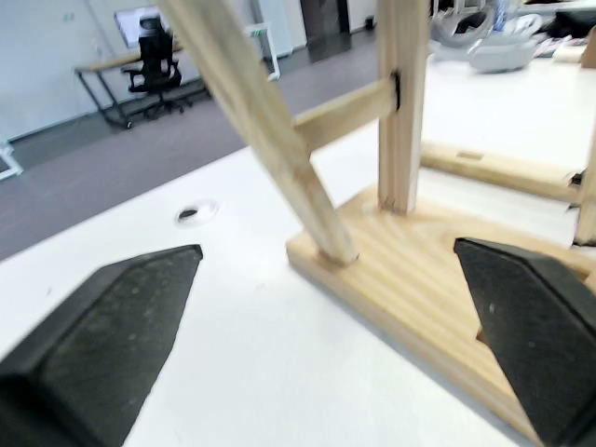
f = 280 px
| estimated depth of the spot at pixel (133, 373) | 6.3 cm |
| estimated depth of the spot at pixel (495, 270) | 7.7 cm |
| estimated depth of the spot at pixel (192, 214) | 40.9 cm |
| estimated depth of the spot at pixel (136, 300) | 6.5 cm |
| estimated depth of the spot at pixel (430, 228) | 26.7 cm |
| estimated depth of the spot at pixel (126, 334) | 6.1 cm |
